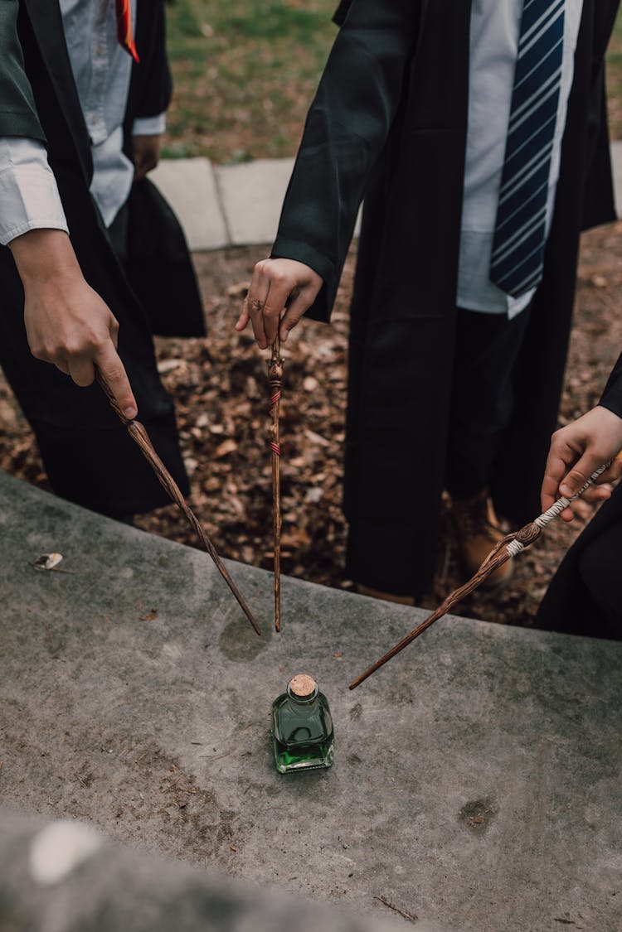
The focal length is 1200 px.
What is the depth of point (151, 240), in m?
1.667
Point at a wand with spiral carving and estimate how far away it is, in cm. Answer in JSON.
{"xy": [173, 492], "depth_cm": 119.5}
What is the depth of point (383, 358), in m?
1.443
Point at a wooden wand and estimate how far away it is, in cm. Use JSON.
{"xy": [275, 447], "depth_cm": 119.6}
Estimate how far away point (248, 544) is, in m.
1.848
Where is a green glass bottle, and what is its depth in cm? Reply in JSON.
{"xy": [302, 727], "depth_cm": 112.6}
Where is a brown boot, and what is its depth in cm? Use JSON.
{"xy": [478, 537], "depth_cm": 182.1}
